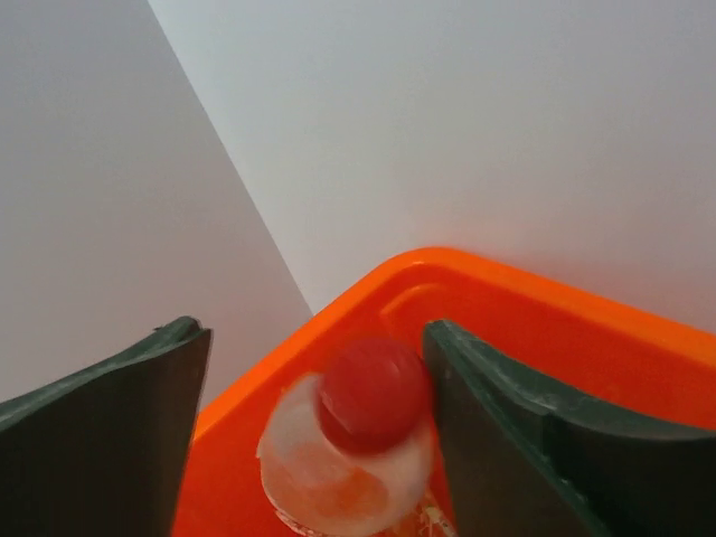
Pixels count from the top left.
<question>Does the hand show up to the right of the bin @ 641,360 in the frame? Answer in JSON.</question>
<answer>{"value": false}</answer>
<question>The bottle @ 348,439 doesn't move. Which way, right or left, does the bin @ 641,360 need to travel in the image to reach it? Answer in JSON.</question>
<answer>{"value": "left"}</answer>
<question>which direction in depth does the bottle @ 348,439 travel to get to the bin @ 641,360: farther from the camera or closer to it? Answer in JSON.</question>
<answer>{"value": "farther"}</answer>
